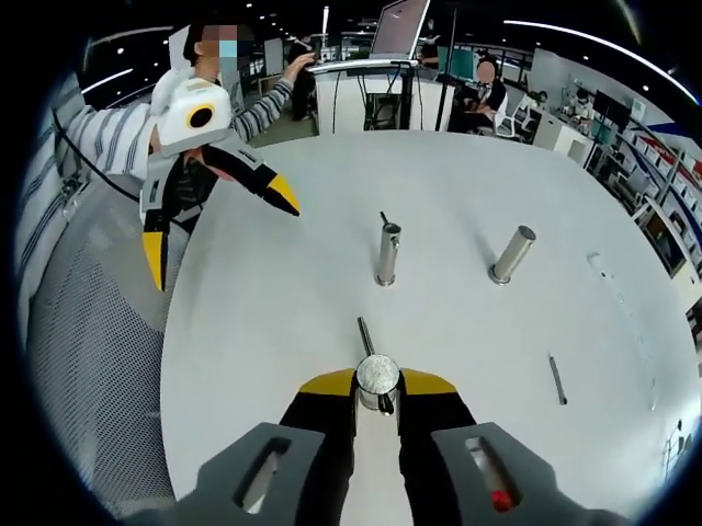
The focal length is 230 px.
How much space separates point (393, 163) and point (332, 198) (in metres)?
0.141

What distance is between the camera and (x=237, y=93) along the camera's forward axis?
2.538m

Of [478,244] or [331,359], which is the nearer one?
[331,359]

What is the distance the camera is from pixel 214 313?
0.187 metres

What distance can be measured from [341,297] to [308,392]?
0.396ft

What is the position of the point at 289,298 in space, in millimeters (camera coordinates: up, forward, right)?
(-27, 201, -69)

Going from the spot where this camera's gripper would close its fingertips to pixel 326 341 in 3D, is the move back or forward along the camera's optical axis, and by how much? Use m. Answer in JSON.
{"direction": "forward", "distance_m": 0.052}

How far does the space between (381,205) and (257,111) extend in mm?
535

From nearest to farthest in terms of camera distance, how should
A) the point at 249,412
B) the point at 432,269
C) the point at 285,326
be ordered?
the point at 249,412
the point at 285,326
the point at 432,269

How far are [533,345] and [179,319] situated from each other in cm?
35.4

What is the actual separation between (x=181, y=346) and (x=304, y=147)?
412mm

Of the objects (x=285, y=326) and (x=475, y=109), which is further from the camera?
(x=475, y=109)

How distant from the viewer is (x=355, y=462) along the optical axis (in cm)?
11.9

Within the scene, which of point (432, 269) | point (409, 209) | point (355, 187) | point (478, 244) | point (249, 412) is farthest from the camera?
point (355, 187)

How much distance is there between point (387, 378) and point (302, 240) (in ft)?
0.611

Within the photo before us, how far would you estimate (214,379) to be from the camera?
14.9 centimetres

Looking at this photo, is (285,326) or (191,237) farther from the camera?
(191,237)

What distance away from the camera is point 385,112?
217.5 centimetres

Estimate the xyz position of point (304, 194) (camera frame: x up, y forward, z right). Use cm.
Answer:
(10.2, 30.3, -8.5)

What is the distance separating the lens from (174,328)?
0.174 m

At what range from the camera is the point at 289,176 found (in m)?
0.336

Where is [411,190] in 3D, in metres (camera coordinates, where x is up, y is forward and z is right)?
(0.111, 0.311, 0.065)

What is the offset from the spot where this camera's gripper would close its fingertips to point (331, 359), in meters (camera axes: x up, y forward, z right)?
(-0.009, 0.043, -0.030)

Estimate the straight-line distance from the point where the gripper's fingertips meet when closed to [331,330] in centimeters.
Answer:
6.8

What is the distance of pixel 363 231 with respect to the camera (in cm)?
25.6

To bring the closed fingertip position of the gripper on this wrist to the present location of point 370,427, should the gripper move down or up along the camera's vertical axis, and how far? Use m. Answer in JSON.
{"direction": "down", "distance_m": 0.051}

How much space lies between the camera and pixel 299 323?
0.187 m
